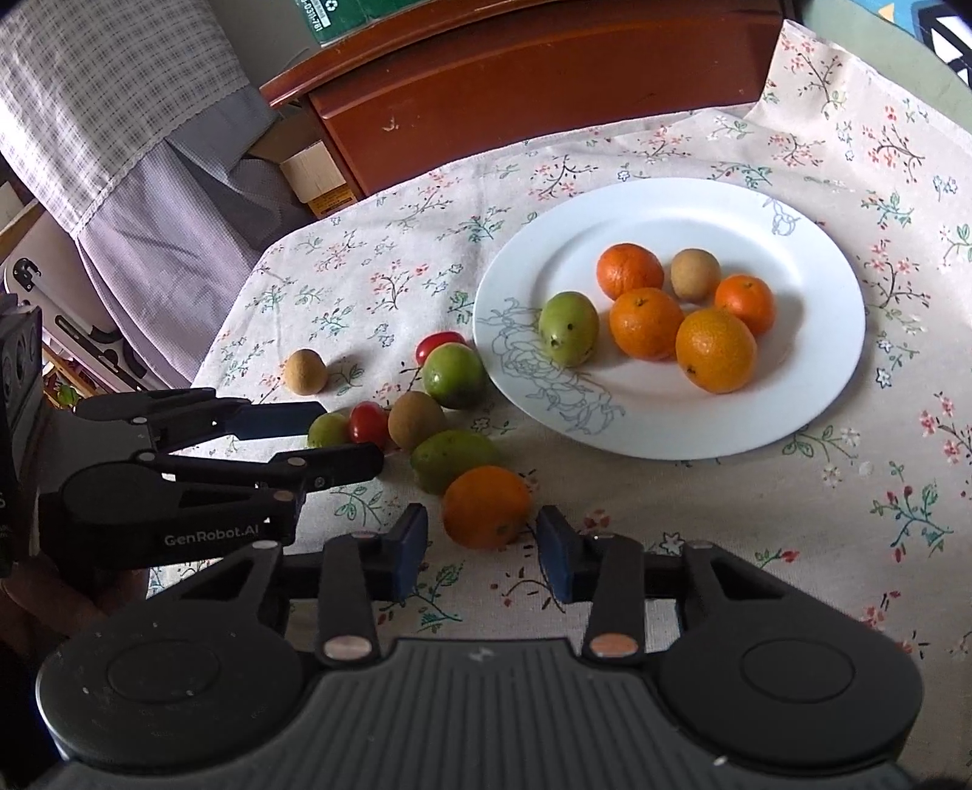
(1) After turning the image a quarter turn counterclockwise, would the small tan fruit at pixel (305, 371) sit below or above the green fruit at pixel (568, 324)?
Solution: Below
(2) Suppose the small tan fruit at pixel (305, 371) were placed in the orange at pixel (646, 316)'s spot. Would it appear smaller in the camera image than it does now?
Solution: No
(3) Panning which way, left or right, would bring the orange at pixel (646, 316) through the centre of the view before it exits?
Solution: Right
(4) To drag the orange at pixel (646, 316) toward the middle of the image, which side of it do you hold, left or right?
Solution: Left
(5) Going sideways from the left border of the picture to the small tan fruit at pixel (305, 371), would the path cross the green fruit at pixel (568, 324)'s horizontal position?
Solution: No
